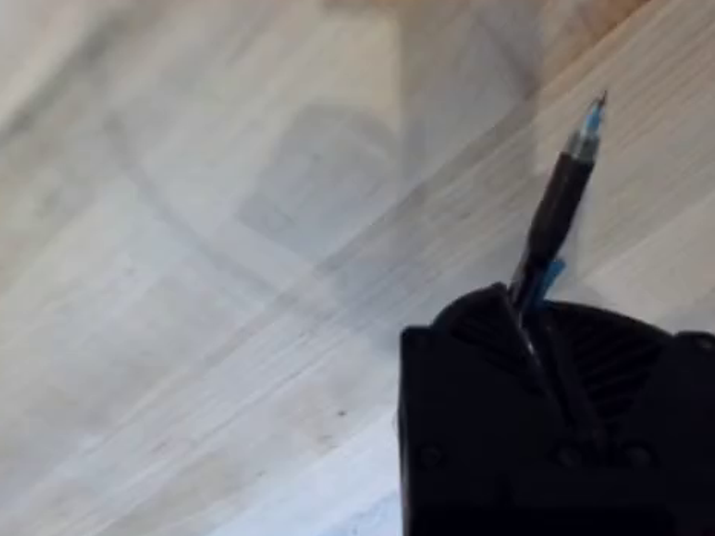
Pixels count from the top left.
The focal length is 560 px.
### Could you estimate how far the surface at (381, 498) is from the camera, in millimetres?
336 millimetres

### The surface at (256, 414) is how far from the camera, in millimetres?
314 millimetres

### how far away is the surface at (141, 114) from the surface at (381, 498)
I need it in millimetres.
249 millimetres

